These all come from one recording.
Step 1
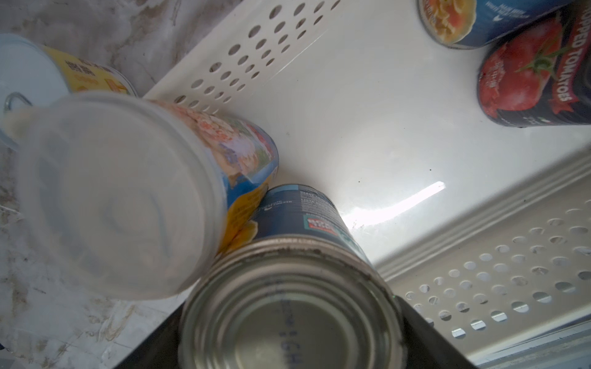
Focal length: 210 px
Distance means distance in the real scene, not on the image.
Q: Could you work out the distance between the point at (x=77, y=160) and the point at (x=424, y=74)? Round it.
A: 9 inches.
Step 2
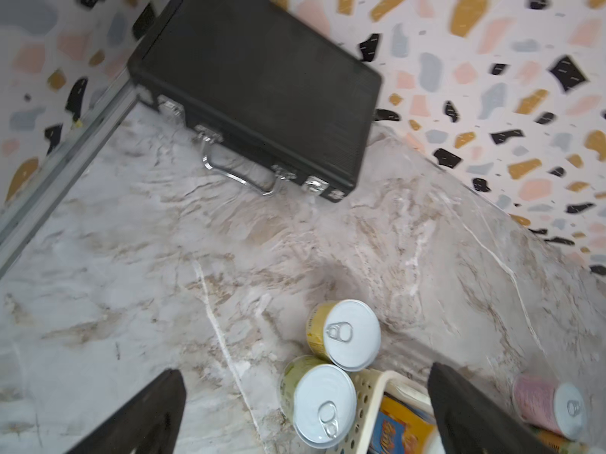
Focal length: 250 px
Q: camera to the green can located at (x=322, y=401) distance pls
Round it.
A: 10 inches.
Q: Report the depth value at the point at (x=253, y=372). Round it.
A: 12 inches.
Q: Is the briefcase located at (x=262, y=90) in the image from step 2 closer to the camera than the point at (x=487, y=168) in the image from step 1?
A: Nope.
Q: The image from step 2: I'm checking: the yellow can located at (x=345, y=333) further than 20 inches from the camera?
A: Nope.
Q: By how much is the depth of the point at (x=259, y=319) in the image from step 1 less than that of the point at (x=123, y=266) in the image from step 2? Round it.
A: 9 inches.
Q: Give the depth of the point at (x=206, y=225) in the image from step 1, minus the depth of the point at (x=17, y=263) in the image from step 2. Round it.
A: -8 inches.
